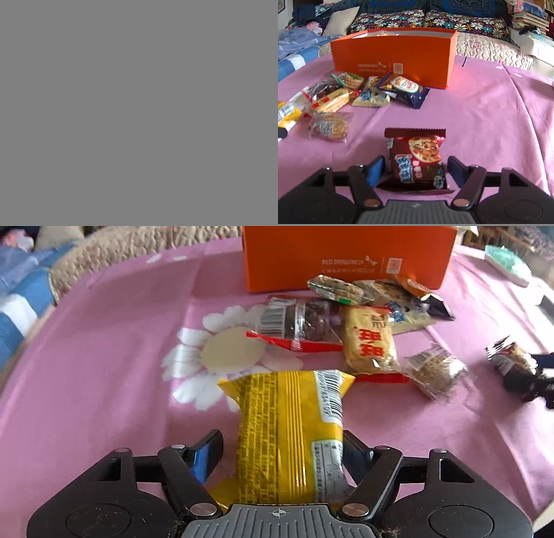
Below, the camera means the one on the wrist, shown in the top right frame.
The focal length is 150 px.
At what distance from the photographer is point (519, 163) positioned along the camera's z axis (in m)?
0.152

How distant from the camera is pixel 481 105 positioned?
25.3 cm

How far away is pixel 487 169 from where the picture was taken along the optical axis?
15.2 cm

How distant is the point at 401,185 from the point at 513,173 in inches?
3.21

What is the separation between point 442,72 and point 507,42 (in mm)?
1095

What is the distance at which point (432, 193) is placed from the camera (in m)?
0.121

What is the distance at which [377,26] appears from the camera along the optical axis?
116.3 centimetres

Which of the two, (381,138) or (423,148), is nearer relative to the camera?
(423,148)

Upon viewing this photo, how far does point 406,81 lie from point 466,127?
133mm

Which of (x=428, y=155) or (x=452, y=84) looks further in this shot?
(x=452, y=84)

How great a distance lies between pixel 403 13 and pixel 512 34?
3.257ft

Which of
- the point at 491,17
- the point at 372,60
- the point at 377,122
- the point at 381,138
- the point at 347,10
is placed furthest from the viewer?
the point at 347,10

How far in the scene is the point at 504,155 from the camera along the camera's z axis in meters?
0.165

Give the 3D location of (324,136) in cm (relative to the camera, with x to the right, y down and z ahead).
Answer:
(-12.4, 3.1, 17.9)

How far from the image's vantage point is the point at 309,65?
53.3 cm

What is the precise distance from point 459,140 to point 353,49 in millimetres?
280

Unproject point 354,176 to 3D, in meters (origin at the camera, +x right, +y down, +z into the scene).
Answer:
(-0.034, 0.035, 0.073)

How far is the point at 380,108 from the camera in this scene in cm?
24.5

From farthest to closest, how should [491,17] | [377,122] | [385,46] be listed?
1. [491,17]
2. [385,46]
3. [377,122]

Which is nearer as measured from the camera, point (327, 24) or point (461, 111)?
point (461, 111)

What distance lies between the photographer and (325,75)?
0.393 metres

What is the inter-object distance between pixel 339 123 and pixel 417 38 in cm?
18.8

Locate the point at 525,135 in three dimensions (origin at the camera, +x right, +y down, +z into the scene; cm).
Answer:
(16.9, 3.3, 19.1)
